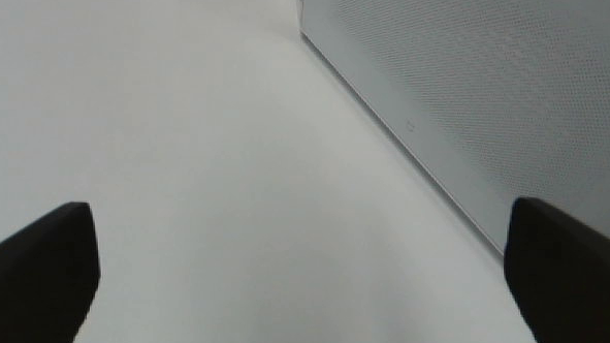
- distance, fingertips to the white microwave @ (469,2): 0.24 metres
